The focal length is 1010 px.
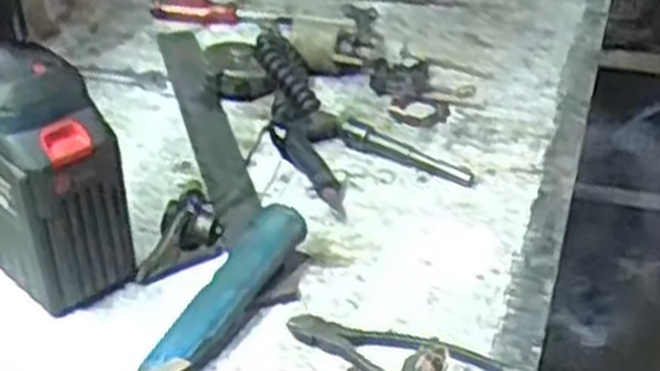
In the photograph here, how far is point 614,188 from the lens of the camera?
2373 millimetres

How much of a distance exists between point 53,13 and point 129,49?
108 millimetres

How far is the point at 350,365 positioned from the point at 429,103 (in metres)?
0.378

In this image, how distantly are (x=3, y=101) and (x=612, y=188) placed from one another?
192.1 centimetres

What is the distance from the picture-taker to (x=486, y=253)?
79.5 centimetres

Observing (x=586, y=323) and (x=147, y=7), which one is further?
(x=586, y=323)

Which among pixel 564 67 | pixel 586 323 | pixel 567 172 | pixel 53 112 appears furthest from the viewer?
pixel 586 323

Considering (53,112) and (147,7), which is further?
(147,7)

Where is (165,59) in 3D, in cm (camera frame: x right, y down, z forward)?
(-17.0, -13.1, 107.8)

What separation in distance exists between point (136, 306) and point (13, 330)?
0.281 ft

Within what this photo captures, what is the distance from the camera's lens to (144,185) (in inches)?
34.69

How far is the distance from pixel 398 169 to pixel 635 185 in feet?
5.234

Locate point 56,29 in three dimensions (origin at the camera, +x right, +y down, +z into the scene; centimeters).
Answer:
(-28.5, -16.3, 109.6)

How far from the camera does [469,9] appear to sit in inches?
45.93

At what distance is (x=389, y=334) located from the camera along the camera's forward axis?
71.2 cm

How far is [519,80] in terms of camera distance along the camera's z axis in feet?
3.404

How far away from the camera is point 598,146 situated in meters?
2.321

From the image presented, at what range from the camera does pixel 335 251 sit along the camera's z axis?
803mm

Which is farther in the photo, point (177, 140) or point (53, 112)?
point (177, 140)

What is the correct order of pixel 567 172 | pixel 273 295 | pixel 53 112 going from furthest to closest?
pixel 567 172
pixel 273 295
pixel 53 112

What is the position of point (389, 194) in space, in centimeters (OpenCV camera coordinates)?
(5.1, 0.8, 86.9)

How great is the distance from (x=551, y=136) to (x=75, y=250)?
18.25 inches

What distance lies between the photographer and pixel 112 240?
0.736 meters
